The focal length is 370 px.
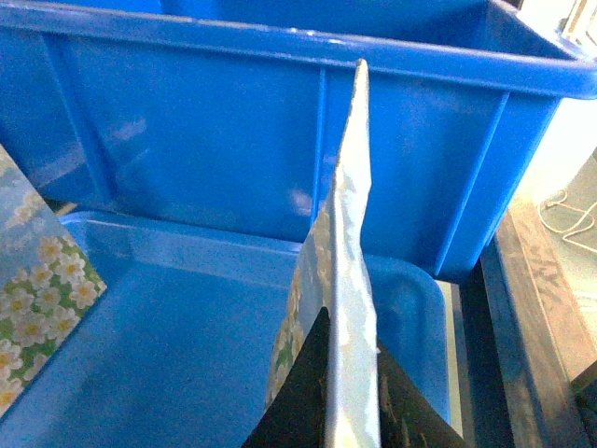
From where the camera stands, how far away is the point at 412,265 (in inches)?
10.61

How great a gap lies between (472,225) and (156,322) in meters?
0.235

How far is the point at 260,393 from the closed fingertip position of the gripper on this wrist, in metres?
0.156

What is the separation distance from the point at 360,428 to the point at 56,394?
0.788 feet

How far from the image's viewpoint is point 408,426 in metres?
0.063

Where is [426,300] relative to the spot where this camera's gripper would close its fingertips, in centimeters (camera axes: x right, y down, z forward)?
(7.1, 2.3, 14.6)

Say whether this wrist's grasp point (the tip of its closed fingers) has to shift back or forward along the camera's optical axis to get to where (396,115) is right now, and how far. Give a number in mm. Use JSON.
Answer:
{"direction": "forward", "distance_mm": 120}

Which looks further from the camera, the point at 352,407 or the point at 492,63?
the point at 492,63

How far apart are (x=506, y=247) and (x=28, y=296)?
33.2cm

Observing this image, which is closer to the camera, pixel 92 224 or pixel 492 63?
pixel 492 63

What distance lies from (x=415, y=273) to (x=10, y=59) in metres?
0.326

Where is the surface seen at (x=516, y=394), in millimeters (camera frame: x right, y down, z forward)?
(120, 94, 213)

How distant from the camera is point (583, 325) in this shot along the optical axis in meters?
0.250

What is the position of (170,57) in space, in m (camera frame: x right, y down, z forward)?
(-0.086, -0.109, 0.233)

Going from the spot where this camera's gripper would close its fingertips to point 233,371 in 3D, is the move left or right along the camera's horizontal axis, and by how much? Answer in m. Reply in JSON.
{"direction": "left", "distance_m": 0.057}

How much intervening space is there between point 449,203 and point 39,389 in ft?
0.939

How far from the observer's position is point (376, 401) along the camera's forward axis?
6.8cm

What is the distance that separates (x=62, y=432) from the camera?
212mm

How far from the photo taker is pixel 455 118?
8.45 inches

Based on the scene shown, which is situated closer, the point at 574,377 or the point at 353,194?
the point at 353,194

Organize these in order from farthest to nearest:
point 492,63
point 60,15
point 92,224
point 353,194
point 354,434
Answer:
point 92,224
point 60,15
point 492,63
point 353,194
point 354,434

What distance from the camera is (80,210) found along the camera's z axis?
35.1 cm

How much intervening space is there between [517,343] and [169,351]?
224 mm

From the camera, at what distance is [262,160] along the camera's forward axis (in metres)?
0.263

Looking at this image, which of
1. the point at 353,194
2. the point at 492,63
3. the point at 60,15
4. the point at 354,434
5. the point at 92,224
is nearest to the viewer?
the point at 354,434

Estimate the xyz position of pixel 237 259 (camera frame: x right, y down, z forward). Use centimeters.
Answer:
(-5.5, 2.3, 29.7)

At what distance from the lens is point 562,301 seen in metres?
0.267
